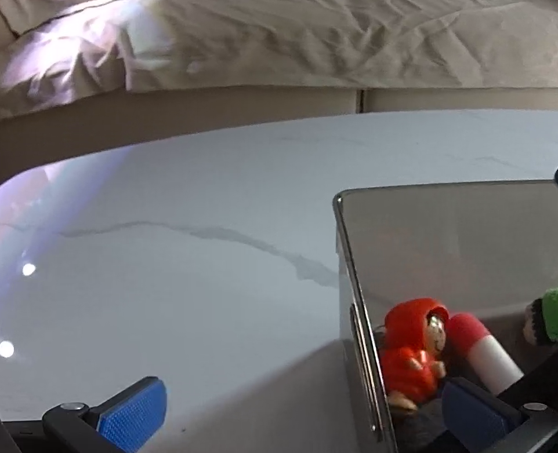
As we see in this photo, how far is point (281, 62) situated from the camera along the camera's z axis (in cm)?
92.4

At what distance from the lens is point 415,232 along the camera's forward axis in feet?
0.87

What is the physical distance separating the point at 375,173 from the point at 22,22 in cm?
137.0

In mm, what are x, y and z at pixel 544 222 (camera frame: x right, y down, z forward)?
(196, -8, 280)

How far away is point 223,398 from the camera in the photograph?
320mm

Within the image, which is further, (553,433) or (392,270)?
(392,270)

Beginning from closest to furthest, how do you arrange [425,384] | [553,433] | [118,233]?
[553,433]
[425,384]
[118,233]

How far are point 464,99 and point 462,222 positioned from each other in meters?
0.89

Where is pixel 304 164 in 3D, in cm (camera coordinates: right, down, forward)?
(3.1, -7.6, 53.5)

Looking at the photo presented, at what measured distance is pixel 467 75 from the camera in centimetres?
96.0

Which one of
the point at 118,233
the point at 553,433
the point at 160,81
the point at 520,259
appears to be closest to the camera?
the point at 553,433

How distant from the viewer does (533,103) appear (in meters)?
1.01

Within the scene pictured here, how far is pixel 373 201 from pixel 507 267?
0.413 ft

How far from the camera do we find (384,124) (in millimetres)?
597

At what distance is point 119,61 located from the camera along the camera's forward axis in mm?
878

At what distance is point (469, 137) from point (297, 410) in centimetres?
45.1

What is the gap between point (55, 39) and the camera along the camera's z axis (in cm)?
95.9

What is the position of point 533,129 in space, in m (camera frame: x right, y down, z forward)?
(0.394, -0.163, 0.588)

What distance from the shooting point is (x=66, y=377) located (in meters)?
0.34

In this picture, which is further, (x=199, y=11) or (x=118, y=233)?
(x=199, y=11)

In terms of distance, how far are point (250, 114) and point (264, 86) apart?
7.5cm

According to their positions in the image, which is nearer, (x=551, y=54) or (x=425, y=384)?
(x=425, y=384)

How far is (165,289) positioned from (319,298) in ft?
0.48
